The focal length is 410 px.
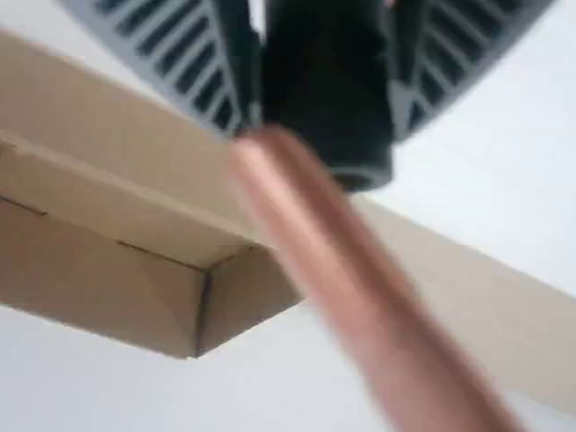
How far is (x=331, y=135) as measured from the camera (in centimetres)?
11.3

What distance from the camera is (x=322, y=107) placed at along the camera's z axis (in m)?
0.113

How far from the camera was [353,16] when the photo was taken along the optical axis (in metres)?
0.114

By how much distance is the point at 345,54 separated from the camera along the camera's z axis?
113 millimetres

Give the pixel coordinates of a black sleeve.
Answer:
(327, 99)
